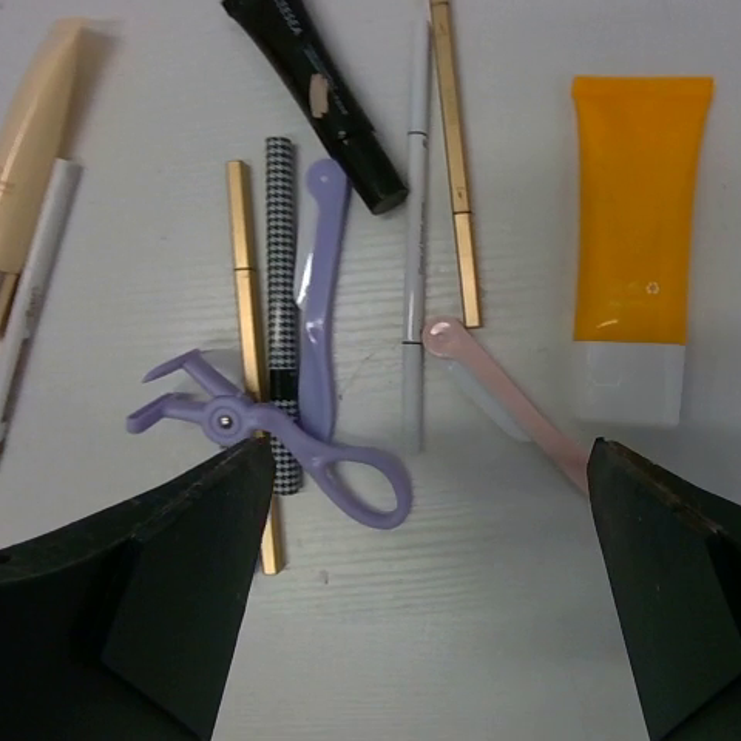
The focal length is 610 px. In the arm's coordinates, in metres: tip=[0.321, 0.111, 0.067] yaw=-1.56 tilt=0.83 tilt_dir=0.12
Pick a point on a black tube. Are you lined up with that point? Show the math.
Black tube: at (280, 27)
Spot straight below the gripper: (452, 420)
Gap right in the picture ≈ -0.058 m
Gap up in the picture ≈ 0.136 m
Picture right, in the arm's axes = (cos(yaw), sin(yaw)) = (cos(-1.56), sin(-1.56)) = (0.011, -1.000)
Picture up, in the arm's axes = (-sin(yaw), cos(yaw)) = (1.000, 0.011)
Move = gap right · picture right + gap up · picture up = -0.058 · (0.011, -1.000) + 0.136 · (1.000, 0.011) = (0.135, 0.059) m
New position = tip + move = (0.321, 0.111) + (0.135, 0.059) = (0.456, 0.170) m
Distance to move = √(0.135² + 0.059²) = 0.147 m
Lined up (within 0.02 m)? 0.147 ≥ 0.02, so no
